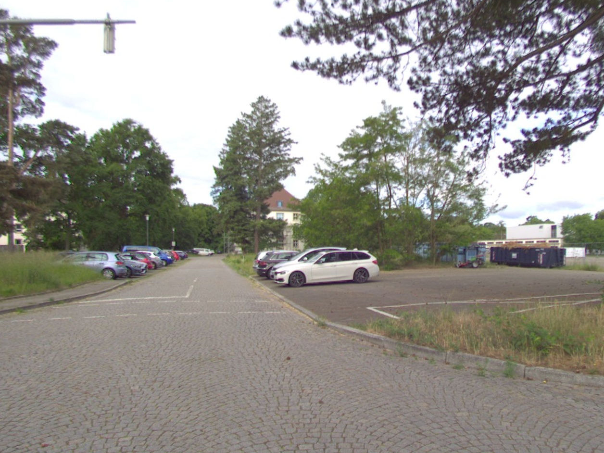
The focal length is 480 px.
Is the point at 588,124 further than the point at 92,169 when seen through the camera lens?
No

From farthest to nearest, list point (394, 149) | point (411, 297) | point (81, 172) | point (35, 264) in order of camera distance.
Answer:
point (81, 172) → point (394, 149) → point (35, 264) → point (411, 297)

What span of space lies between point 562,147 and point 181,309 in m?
12.5

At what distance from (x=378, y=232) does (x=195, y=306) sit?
19.6 meters

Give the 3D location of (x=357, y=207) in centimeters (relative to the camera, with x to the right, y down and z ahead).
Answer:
(346, -110, 2950)

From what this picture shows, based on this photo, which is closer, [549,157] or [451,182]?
[549,157]

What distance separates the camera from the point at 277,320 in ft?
34.0

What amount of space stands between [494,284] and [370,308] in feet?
23.6

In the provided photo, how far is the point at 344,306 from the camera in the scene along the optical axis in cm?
1244

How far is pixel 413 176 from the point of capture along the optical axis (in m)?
30.6

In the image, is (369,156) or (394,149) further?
(369,156)

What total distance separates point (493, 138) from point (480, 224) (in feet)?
46.9

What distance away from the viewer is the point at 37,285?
16834 millimetres

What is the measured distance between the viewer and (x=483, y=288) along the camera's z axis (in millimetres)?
15555

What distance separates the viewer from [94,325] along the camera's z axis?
378 inches

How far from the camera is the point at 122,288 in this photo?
20.4m

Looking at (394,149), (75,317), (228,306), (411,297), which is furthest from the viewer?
(394,149)

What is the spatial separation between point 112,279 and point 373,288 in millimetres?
14019

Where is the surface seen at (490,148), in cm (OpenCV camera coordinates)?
(600, -242, 1493)

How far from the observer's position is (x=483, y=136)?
14657mm

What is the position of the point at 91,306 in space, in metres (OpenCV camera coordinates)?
(-5.64, 2.10, 13.37)

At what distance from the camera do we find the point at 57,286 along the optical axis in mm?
17998

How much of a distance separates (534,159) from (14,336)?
1426 centimetres
